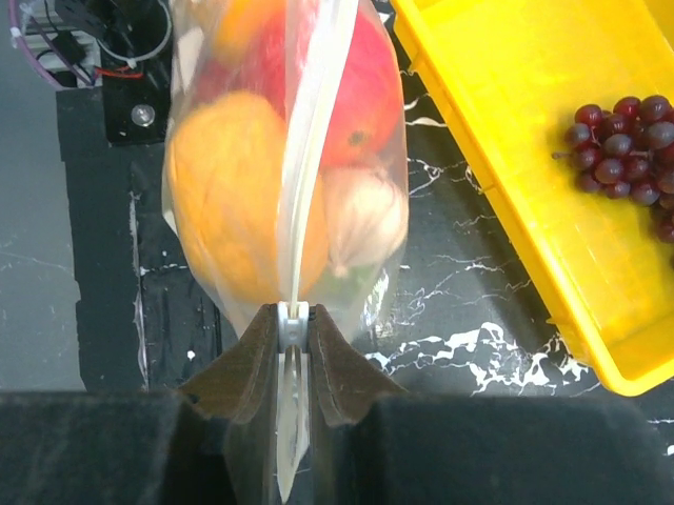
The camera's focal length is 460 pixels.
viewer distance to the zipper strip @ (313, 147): 13.1 cm
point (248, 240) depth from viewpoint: 15.8 cm
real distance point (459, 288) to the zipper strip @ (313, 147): 30.6 cm
